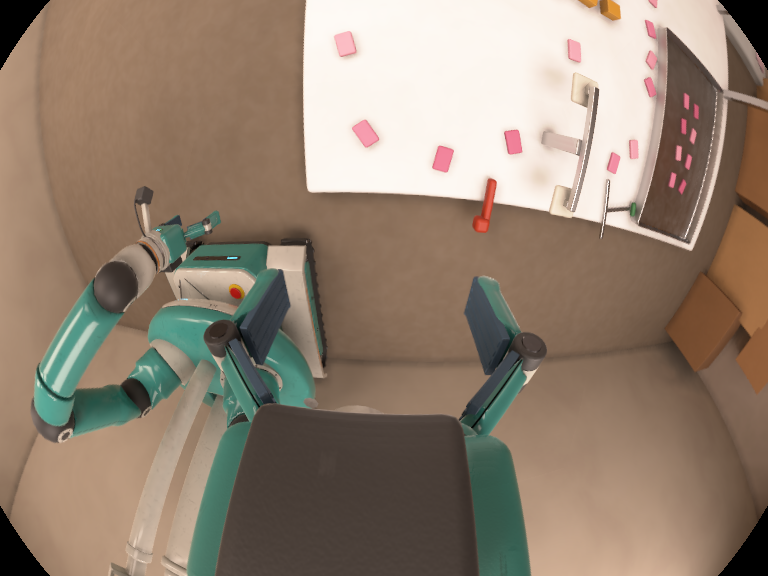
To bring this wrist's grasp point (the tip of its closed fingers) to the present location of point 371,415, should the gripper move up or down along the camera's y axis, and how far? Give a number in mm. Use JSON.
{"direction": "down", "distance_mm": 17}

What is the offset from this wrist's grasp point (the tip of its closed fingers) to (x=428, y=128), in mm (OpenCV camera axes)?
(104, -362, 385)

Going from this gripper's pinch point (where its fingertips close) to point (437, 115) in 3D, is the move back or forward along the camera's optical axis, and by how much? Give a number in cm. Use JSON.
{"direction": "forward", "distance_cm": 36.6}

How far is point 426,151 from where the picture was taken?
55.5 cm

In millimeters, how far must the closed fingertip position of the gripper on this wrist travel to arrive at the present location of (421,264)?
684

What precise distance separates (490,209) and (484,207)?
0.016 meters

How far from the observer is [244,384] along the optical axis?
0.074 meters

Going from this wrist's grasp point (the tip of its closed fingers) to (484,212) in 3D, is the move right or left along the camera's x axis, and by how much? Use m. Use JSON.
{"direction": "right", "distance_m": 0.252}

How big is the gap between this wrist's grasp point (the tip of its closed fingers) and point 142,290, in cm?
37.1

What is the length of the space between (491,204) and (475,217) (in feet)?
0.179

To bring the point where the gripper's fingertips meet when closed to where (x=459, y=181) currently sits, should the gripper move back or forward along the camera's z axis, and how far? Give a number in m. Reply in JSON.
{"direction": "forward", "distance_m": 0.457}

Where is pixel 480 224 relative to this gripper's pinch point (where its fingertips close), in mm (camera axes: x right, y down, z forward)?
(241, -157, 475)

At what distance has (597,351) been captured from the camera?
1079 millimetres

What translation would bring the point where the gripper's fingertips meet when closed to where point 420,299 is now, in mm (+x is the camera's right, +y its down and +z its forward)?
(126, 37, 749)

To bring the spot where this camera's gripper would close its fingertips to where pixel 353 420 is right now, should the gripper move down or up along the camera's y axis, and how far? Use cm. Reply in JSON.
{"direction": "down", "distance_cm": 1.7}

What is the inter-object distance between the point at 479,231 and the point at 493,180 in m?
0.133

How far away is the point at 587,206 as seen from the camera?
1.958 feet

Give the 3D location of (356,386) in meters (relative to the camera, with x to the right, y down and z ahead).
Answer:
(-0.106, 0.379, 0.972)

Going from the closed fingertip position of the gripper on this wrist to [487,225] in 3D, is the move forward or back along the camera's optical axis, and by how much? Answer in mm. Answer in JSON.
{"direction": "forward", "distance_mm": 476}

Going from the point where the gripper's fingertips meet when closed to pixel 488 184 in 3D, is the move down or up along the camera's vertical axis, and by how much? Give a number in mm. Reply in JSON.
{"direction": "up", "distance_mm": 249}
